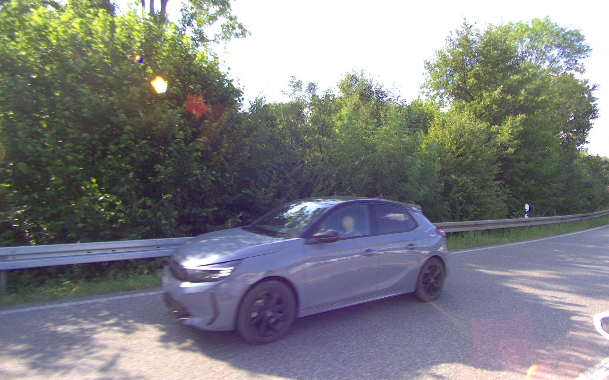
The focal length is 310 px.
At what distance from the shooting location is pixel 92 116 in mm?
5481

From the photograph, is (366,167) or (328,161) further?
(328,161)

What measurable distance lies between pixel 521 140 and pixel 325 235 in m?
20.8

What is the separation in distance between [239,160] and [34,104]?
12.9 feet

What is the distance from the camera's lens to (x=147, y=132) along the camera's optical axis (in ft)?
23.0

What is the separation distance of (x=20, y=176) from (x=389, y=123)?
9095 millimetres

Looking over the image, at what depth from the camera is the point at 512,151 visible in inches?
741

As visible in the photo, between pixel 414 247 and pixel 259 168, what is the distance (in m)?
4.57

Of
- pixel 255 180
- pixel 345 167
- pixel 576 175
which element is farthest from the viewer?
pixel 576 175

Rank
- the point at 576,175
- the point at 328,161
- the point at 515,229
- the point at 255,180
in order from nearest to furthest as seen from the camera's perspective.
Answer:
the point at 255,180
the point at 328,161
the point at 515,229
the point at 576,175

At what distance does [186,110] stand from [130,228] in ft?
8.38

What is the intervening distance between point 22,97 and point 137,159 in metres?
1.91

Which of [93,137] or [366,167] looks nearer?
[93,137]

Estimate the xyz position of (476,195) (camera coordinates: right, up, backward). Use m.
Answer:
(6.81, -0.13, -12.53)

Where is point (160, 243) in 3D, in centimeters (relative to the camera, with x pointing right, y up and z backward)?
(-262, -87, -557)

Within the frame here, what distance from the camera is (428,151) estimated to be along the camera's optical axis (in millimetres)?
12814

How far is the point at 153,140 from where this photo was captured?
6.10 m

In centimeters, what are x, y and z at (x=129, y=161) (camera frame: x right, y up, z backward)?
(-336, 56, -592)

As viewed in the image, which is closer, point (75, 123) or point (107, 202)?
point (75, 123)

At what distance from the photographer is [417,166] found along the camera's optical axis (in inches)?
428

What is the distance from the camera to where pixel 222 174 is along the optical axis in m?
7.29

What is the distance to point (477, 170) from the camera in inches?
517

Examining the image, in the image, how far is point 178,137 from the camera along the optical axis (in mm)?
6441
